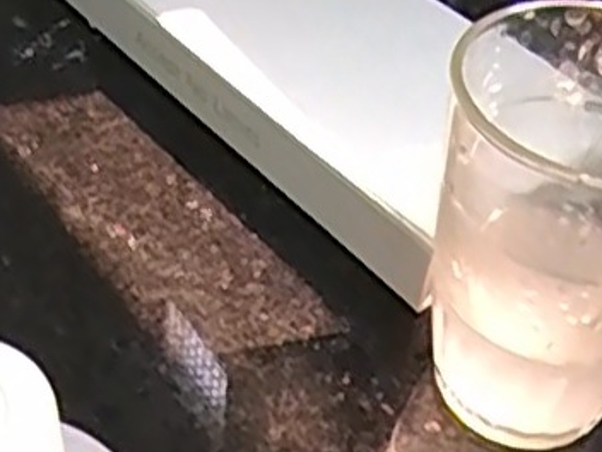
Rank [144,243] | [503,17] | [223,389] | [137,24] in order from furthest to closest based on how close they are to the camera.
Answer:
[137,24] → [144,243] → [223,389] → [503,17]

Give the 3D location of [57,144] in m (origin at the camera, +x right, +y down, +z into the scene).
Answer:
(-0.076, -0.026, 0.330)

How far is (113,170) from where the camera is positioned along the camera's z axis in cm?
32.1

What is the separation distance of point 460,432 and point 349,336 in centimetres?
4.0

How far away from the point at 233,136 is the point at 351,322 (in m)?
0.07

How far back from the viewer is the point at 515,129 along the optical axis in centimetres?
24.9

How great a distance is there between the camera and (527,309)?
0.22 m

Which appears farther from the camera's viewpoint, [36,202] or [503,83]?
[36,202]

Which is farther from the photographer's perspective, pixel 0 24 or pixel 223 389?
pixel 0 24

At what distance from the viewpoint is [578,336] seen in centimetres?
22.2

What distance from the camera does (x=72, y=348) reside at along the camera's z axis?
0.27 metres

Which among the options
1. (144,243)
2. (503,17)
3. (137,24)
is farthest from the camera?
(137,24)

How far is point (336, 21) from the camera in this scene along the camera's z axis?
39.0 centimetres

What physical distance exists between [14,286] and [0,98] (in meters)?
0.09

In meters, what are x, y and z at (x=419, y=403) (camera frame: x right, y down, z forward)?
(0.030, 0.045, 0.268)

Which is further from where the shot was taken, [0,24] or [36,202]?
[0,24]

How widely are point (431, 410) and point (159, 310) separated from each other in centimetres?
7.7

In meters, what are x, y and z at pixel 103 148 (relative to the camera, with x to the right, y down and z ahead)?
(-0.061, -0.024, 0.329)

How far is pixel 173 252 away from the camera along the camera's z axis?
0.30m

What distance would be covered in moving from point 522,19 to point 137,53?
16.2cm

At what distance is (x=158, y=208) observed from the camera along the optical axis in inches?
12.28

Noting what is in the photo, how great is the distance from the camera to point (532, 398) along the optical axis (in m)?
0.24

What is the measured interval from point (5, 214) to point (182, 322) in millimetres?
64
